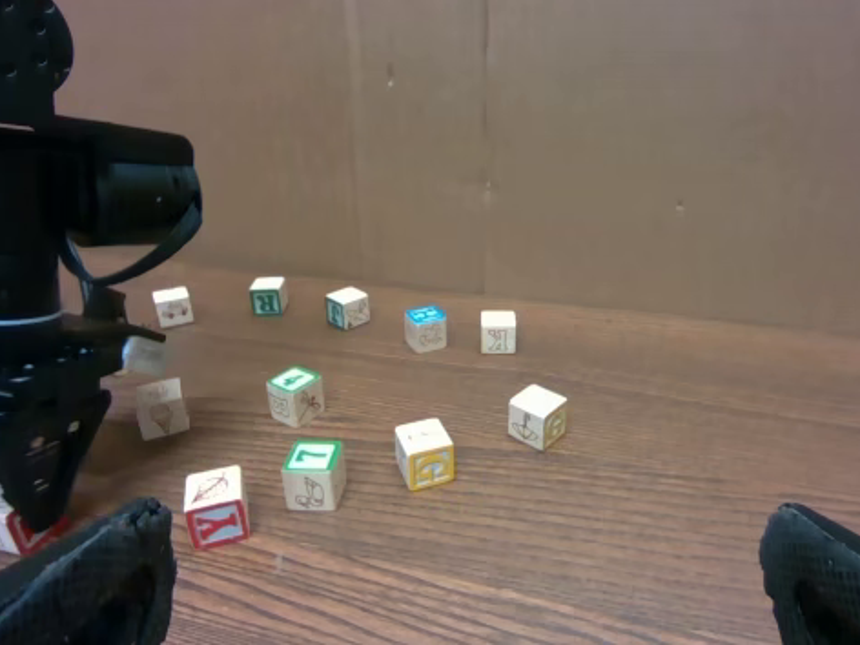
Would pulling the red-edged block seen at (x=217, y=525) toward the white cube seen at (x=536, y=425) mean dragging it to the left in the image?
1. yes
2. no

2

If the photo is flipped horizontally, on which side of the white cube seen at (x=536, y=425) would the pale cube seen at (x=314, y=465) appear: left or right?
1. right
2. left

1

